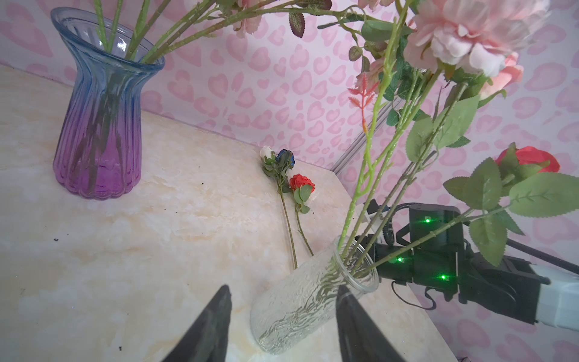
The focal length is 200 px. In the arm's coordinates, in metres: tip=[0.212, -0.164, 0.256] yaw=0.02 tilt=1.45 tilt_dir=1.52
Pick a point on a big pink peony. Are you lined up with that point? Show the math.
Big pink peony: pixel (469, 33)
Spot straight below the gripper: below the picture
Offset right in the picture ≈ 0.053 m
Offset up in the picture ≈ 0.110 m
Picture right, in the arm's axes = (cos(yaw), sin(yaw)) = (cos(0.02), sin(0.02)) = (1.000, 0.020)
Picture up, in the arm's axes = (-sin(yaw), cos(yaw)) = (-0.020, 1.000)
Move = offset right × picture right + offset up × picture up = 0.053 × (1.000, 0.020) + 0.110 × (-0.020, 1.000) = (0.051, 0.111) m
Target = tip + move = (0.212, -0.164) + (0.051, 0.111) = (0.263, -0.053) m
Distance to move = √(0.051² + 0.111²) = 0.122 m
Lined up (within 0.02 m)? 0.122 ≥ 0.02, so no
